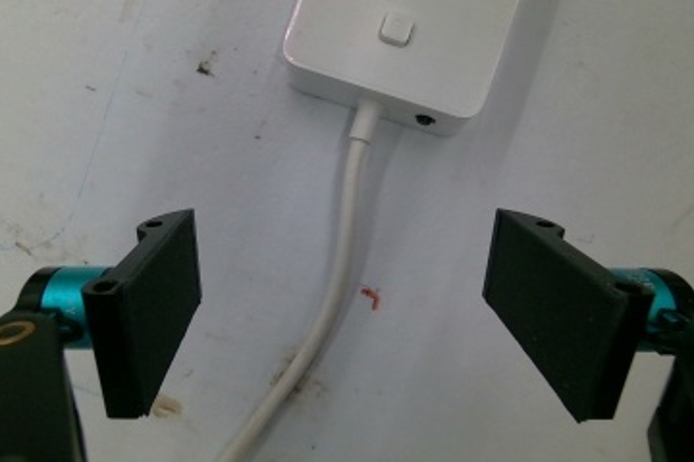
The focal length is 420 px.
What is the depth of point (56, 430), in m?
0.048
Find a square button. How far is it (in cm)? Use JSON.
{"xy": [398, 24], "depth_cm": 16.9}
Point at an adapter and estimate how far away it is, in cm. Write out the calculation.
Position in the image: (407, 52)
Edge pixels: (290, 67), (496, 67)
Apparent size = 496 − 290 = 206 px
Physical size ≈ 8.3 cm
Distance = focal length × physical size / apparent size = 420 × 8.3 / 206 = 16.9 cm
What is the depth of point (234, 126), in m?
0.202
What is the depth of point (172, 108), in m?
0.204
